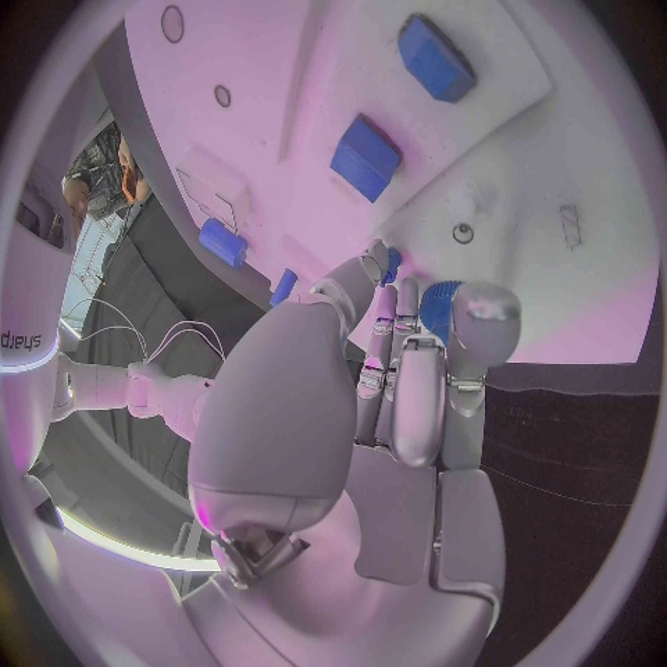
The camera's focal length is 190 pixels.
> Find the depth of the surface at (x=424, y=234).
about 0.088 meters
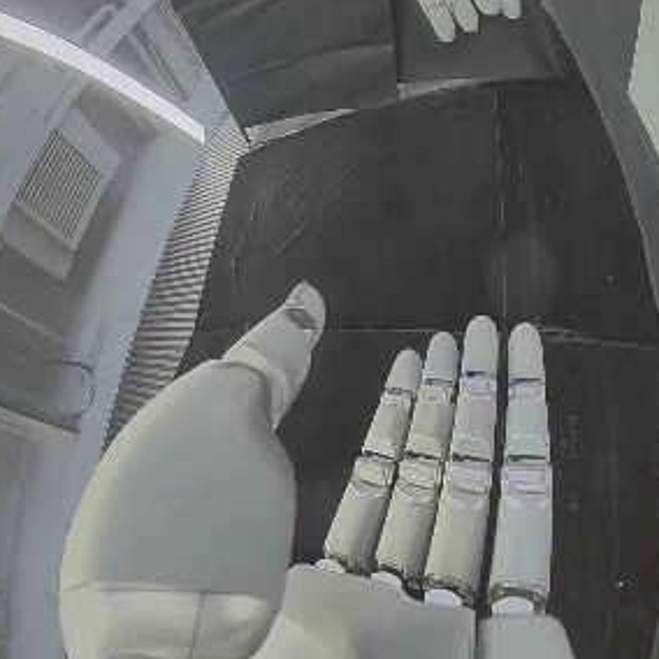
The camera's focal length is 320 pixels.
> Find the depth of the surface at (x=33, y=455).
about 1.083 meters
